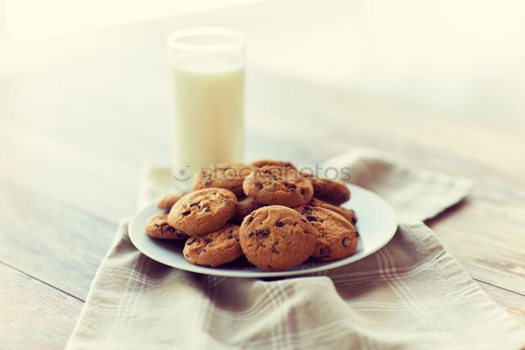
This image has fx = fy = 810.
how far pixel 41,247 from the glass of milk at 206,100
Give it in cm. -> Approximately 20.9 cm.
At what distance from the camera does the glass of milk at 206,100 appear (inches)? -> That's 30.2 in.
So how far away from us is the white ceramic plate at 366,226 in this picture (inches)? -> I'd say 25.9 in.
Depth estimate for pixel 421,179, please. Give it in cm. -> Around 79.7 cm.
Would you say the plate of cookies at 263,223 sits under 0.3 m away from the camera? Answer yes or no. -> no
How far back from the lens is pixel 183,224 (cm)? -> Maybe 61.6 cm.
